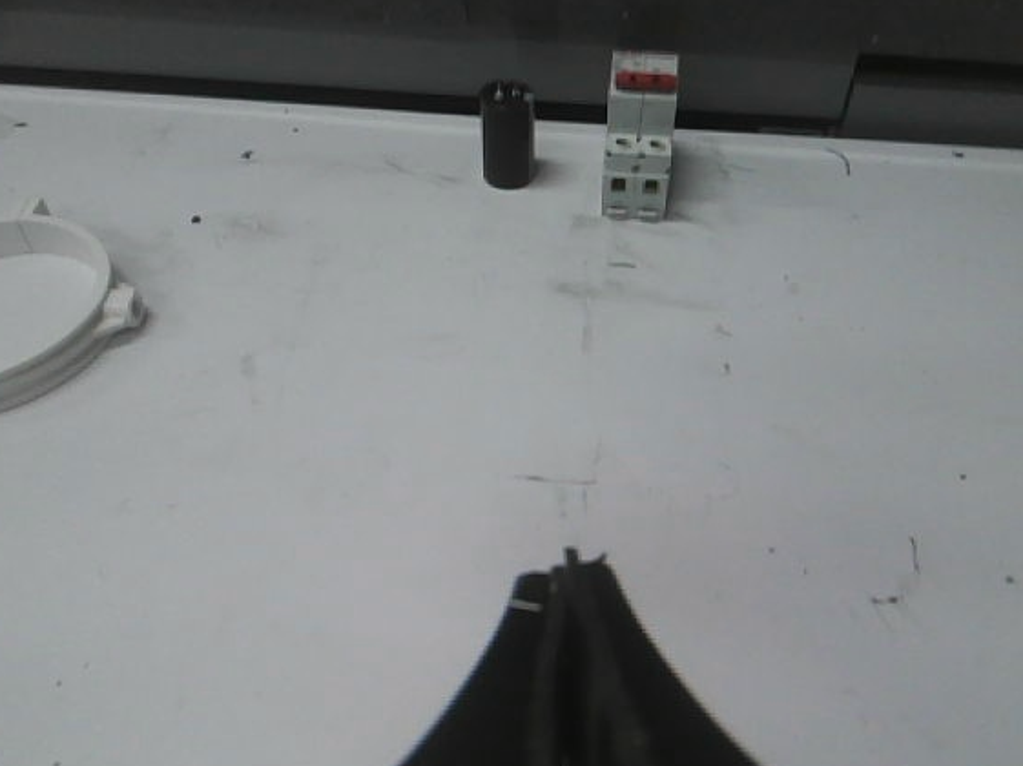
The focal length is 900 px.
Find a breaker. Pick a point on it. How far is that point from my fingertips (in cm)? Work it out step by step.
Where the fingertips would meet: pixel (575, 639), depth ~ 11.7 cm
Breaker: pixel (644, 77), depth ~ 47.4 cm
Forward = object depth - fingertip depth = 47.4 - 11.7 = 35.7 cm
Right of the fingertips ~ 4.6 cm
Down from the fingertips ~ -19.8 cm
Total distance = sqrt(forward**2 + right**2 + down**2) = sqrt(35.7**2 + 4.6**2 + (-19.8)**2) = 41.1 cm
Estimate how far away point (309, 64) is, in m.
0.56
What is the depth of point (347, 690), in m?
0.32
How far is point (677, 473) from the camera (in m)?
0.39
